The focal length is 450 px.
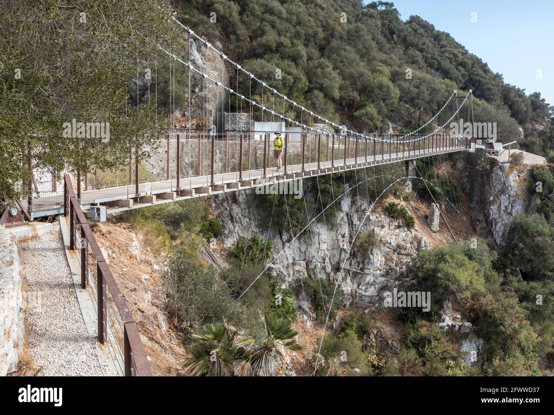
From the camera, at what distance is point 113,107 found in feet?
20.7

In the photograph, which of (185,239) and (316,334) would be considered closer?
(185,239)

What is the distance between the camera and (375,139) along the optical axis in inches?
629

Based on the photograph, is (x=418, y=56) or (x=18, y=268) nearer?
(x=18, y=268)

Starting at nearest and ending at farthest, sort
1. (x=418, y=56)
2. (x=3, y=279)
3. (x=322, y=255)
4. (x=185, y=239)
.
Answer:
(x=3, y=279)
(x=185, y=239)
(x=322, y=255)
(x=418, y=56)

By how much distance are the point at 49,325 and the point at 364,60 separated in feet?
102

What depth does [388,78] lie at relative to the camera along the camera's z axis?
101ft

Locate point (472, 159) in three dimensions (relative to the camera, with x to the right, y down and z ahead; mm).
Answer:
(12100, -2972, 27839)

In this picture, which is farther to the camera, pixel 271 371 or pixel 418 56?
pixel 418 56

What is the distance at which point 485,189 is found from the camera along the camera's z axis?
85.7 feet

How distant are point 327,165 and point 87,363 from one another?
10.3 m

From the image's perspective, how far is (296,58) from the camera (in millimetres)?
26292

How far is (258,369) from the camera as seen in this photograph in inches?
250

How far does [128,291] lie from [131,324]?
154 inches

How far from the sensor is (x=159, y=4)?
25.9ft

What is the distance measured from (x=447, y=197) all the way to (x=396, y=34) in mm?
22188

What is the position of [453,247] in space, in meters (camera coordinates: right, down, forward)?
(7.14, 1.62, 18.17)

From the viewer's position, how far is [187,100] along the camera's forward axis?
19.9 m

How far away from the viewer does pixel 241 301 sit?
512 inches

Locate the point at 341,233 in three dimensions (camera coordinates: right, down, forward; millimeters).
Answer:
(2778, 1110, 19332)

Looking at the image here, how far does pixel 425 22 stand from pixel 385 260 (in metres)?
39.0

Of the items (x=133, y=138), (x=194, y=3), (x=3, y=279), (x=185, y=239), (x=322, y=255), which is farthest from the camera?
(x=194, y=3)

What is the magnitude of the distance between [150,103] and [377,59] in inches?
1126
